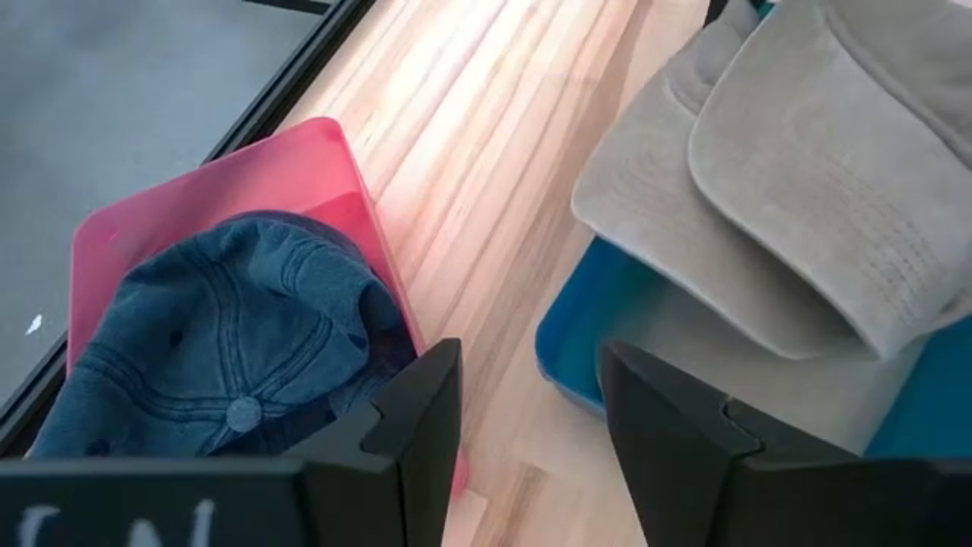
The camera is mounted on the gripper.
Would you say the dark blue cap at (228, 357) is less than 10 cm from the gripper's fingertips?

No.

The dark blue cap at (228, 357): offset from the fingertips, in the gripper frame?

Left: 15.1 cm; down: 7.4 cm; forward: 13.5 cm.

